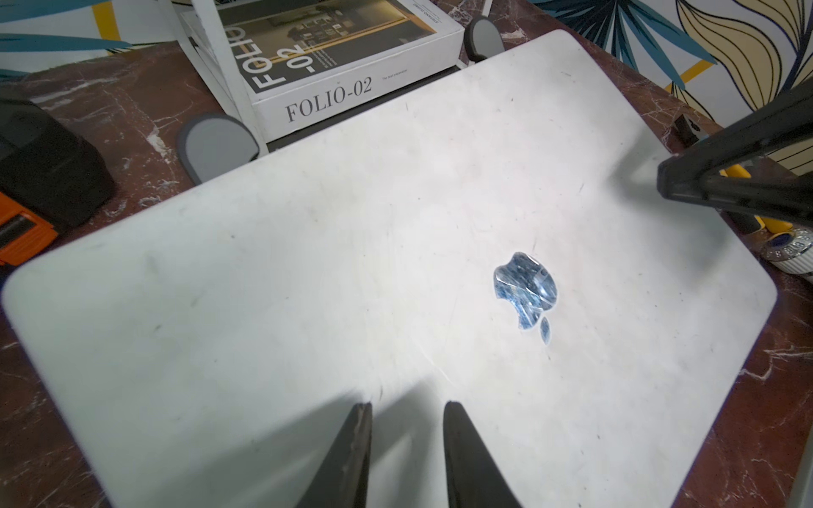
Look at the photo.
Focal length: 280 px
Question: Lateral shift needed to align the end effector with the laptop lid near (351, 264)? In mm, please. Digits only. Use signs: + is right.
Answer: -22

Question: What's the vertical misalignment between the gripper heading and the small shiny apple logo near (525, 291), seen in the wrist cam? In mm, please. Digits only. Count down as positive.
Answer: -12

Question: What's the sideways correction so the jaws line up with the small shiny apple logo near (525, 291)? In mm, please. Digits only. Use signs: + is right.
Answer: +57

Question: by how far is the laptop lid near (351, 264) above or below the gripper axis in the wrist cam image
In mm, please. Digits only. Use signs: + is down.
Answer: -32

